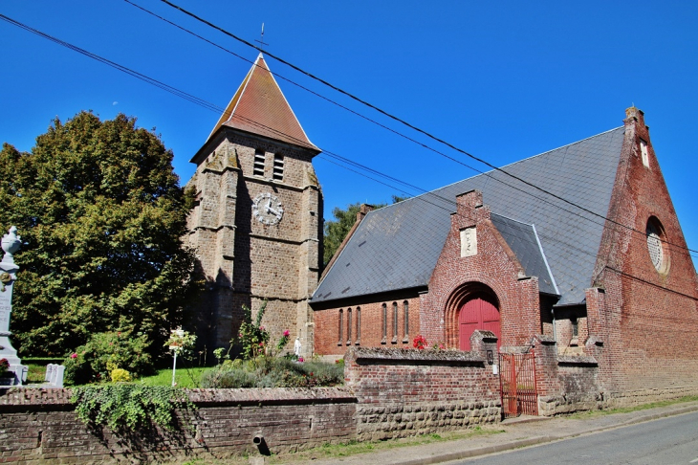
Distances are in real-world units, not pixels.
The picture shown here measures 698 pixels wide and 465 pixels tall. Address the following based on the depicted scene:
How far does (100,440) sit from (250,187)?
81.7ft

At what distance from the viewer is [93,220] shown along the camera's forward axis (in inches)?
838

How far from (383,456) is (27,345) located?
17313 mm

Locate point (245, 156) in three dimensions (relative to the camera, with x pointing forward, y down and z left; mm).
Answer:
(32594, -4669, 6372)

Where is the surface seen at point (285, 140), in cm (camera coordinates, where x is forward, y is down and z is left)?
(3412, -593, 409)

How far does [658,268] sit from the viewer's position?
23.5m

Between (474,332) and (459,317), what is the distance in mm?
6579

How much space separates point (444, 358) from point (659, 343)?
13051mm

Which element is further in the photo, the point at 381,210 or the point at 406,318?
the point at 381,210

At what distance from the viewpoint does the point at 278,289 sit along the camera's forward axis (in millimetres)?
32250

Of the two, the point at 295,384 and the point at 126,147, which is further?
the point at 126,147

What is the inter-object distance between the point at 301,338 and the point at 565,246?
16.2 meters

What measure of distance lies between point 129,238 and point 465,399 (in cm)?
1523

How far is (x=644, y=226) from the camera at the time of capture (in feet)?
74.3

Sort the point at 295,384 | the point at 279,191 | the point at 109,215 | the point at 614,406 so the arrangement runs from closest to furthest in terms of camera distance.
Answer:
the point at 295,384
the point at 614,406
the point at 109,215
the point at 279,191

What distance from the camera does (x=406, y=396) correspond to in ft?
39.8

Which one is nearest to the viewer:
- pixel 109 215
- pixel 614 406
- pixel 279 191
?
pixel 614 406

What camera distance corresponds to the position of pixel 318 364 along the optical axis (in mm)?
15828

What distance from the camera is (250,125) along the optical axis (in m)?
32.9

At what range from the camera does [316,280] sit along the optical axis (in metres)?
32.7

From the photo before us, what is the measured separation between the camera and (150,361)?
67.4 feet

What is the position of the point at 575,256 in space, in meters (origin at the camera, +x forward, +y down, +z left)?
(20.45, 0.94, -8.72)

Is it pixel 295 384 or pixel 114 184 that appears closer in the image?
pixel 295 384
